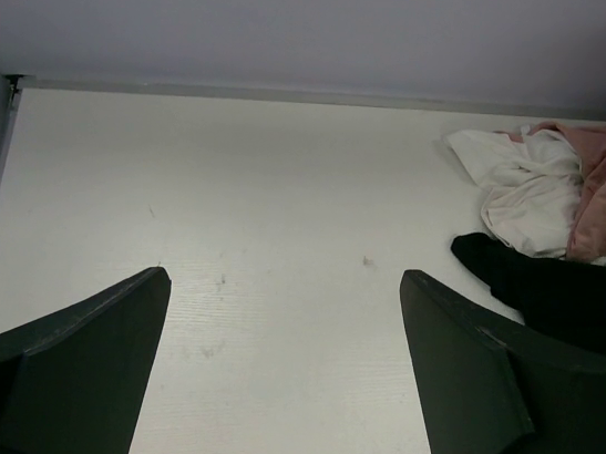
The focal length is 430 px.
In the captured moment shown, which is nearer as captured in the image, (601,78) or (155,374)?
(155,374)

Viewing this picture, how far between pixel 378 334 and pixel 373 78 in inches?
15.26

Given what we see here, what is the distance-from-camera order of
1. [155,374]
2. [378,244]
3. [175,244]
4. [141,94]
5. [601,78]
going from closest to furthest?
[155,374]
[175,244]
[378,244]
[141,94]
[601,78]

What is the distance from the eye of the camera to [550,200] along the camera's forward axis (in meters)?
0.630

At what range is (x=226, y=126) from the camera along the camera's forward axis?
25.05 inches

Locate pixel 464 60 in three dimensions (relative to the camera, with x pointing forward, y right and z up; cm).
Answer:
(64.3, 24.1, 24.8)

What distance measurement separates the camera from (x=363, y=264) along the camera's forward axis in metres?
0.585

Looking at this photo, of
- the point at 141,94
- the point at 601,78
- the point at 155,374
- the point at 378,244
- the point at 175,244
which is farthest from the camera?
the point at 601,78

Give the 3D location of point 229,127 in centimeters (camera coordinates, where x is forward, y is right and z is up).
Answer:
(63.6, -10.8, 14.6)

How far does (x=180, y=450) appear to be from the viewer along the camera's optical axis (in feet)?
1.534

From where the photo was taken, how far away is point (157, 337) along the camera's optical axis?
0.468ft

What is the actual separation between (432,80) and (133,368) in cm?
67.2

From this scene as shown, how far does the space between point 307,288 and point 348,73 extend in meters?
0.336

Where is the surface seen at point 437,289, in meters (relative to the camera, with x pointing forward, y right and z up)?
(0.118, 0.036, -0.017)

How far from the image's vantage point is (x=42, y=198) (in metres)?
0.551

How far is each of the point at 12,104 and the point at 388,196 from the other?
1.820 feet

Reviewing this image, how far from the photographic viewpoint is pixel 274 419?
0.494m

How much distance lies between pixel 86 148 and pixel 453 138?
0.531 meters

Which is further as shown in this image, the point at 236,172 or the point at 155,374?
the point at 236,172

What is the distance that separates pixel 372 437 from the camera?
1.649 feet

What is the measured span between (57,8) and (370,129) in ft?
1.490

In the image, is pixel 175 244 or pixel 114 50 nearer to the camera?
pixel 175 244

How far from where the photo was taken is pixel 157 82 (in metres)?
0.654
